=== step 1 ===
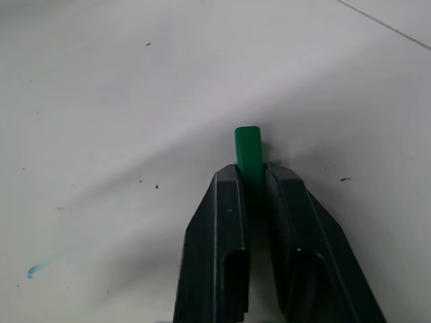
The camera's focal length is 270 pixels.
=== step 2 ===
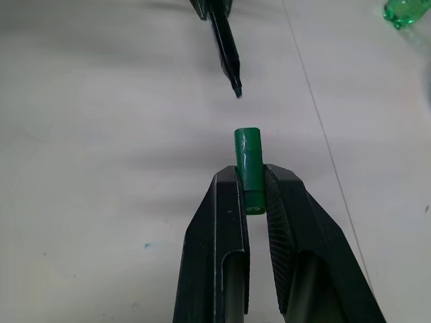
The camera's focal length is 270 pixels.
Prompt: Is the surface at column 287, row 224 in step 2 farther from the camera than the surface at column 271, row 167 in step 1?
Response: no

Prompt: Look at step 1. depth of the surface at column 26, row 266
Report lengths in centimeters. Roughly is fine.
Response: approx. 10 cm

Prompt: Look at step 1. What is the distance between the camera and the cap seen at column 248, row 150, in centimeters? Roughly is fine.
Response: approx. 10 cm

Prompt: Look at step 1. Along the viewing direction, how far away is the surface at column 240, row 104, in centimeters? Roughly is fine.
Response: approx. 12 cm

